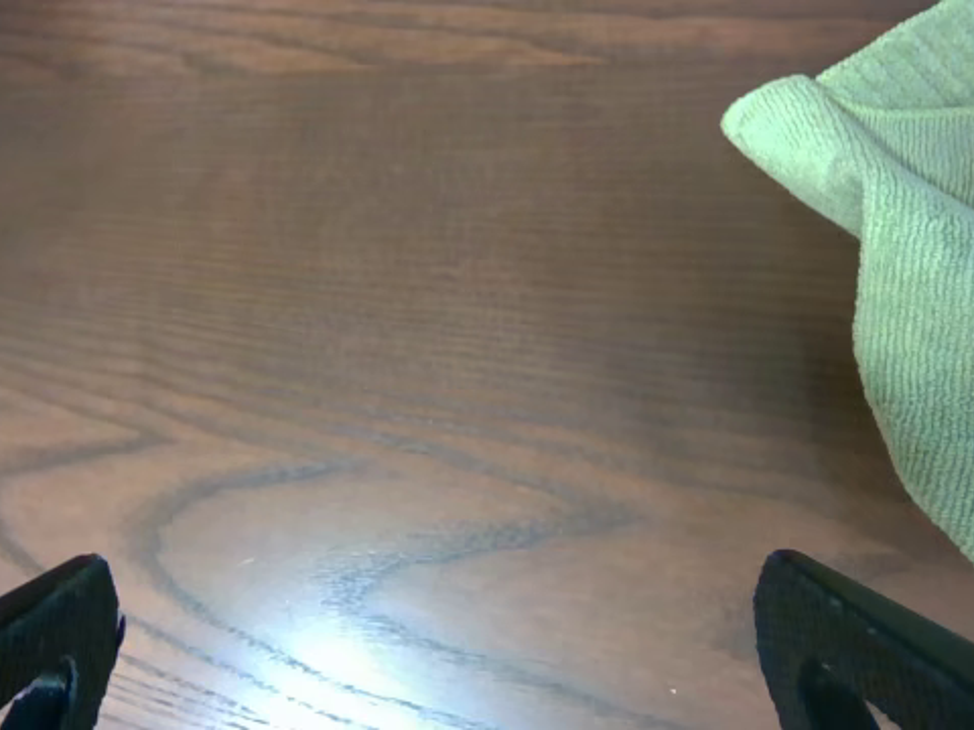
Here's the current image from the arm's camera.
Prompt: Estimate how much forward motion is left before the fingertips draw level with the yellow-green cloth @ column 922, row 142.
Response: 6.3 inches

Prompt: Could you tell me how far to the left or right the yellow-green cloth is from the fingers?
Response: 6.6 inches right

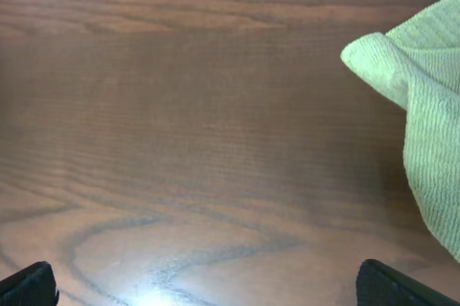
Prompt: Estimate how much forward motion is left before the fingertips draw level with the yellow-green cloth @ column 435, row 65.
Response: 6.3 inches

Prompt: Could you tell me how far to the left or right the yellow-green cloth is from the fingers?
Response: 6.5 inches right

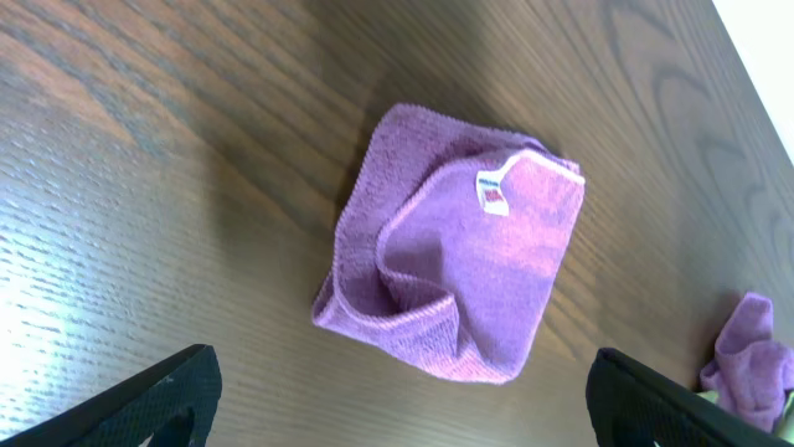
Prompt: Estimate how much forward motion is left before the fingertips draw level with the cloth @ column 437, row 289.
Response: 3.6 inches

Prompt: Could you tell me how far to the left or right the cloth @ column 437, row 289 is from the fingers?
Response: 0.7 inches right

